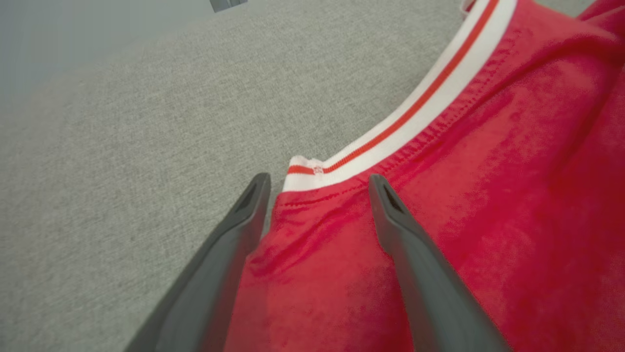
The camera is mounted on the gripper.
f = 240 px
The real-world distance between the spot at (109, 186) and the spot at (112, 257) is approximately 1.6 inches.
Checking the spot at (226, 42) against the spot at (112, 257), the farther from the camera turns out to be the spot at (226, 42).
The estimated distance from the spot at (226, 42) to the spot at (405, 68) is 5.5 inches.
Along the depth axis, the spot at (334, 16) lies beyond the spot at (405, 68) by 1.7 inches.
